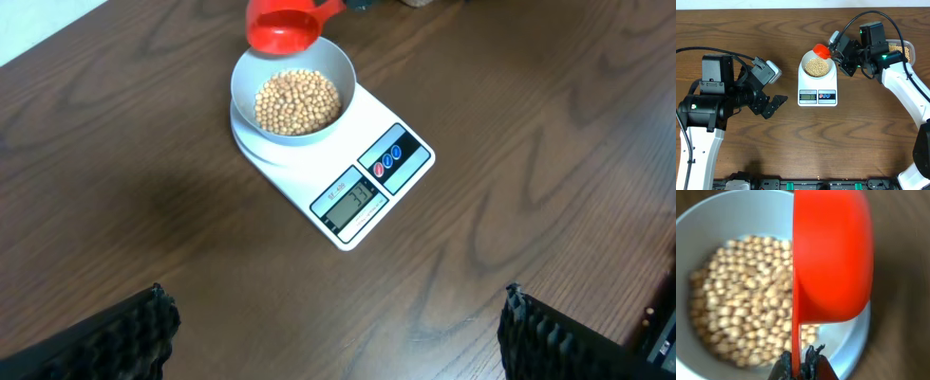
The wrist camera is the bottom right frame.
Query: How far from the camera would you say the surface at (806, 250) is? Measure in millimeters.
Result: 110 millimeters
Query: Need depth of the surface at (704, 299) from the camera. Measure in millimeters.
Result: 204 millimeters
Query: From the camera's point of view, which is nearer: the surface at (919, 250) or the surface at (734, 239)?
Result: The surface at (734, 239)
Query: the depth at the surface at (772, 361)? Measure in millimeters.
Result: 198 millimeters
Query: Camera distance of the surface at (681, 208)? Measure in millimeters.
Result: 277 millimeters
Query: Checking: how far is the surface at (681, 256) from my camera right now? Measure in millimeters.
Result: 193 millimeters
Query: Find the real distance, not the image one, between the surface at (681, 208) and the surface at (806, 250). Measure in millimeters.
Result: 208 millimeters
